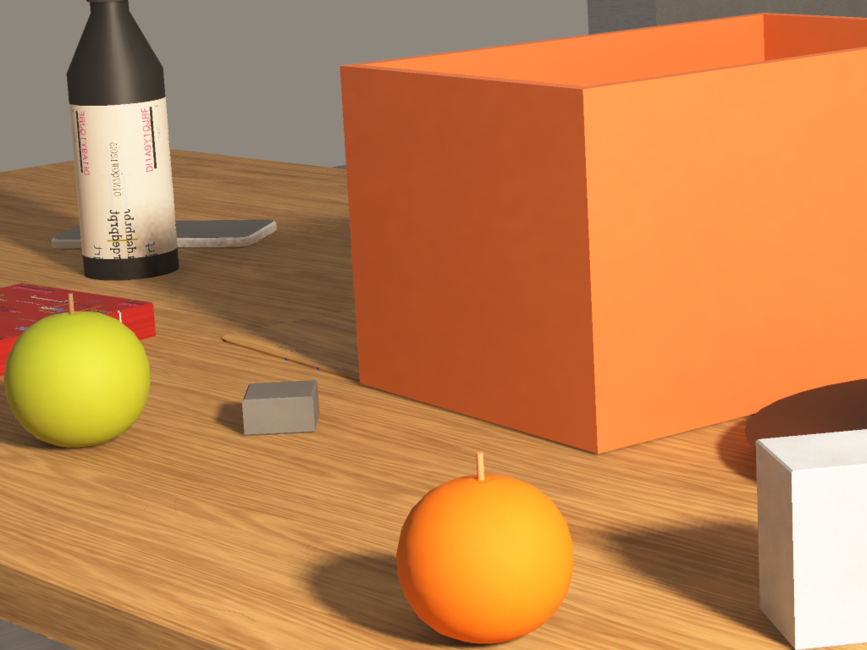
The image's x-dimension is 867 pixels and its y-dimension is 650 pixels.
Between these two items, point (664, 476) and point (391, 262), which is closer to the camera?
point (664, 476)

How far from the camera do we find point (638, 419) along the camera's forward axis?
1.081 m

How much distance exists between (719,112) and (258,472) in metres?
0.275

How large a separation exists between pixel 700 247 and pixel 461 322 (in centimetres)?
13.0

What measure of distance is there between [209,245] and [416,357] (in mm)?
508

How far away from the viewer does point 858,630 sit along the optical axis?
81.3 centimetres

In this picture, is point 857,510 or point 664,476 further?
point 664,476

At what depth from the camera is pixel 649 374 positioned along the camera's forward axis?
3.547 ft

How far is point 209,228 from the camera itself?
1.697 metres

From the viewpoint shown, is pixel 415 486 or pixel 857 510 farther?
pixel 415 486

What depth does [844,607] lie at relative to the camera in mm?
810

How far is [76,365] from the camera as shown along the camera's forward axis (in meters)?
1.104

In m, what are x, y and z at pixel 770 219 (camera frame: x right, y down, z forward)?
(0.163, -0.051, 1.112)

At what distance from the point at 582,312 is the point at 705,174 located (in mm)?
91

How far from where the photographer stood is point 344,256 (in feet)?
5.266

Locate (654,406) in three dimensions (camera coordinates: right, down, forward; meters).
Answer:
(0.105, 0.039, 1.086)

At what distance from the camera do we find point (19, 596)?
960mm
